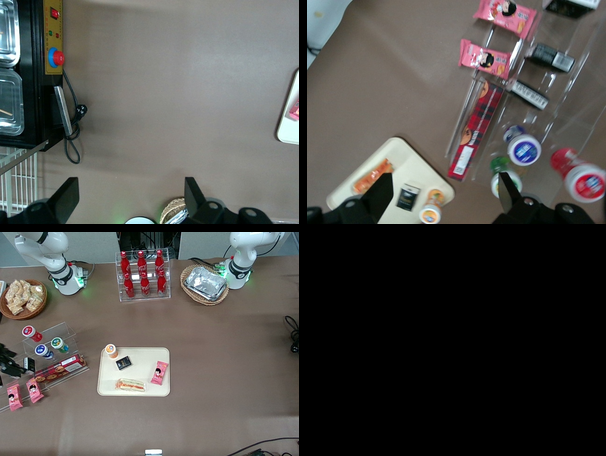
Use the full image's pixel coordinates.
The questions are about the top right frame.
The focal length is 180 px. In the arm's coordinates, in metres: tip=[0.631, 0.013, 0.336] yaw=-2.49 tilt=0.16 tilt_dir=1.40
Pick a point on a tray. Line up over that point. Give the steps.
Tray: at (393, 153)
Where the gripper would land: (470, 102)
Gap right in the picture ≈ -0.233 m
Gap up in the picture ≈ -0.159 m
Picture right, in the arm's axes = (cos(yaw), sin(yaw)) = (cos(-2.49), sin(-2.49)) = (-0.795, -0.606)
Picture up, in the arm's axes = (-sin(yaw), cos(yaw)) = (0.606, -0.795)
Move = gap right × picture right + gap up × picture up = -0.233 × (-0.795, -0.606) + (-0.159) × (0.606, -0.795) = (0.089, 0.268) m
New position = tip + move = (0.631, 0.013) + (0.089, 0.268) = (0.720, 0.281) m
Length of the move = √(0.089² + 0.268²) = 0.282 m
Lined up already (within 0.02 m)? 0.282 ≥ 0.02, so no
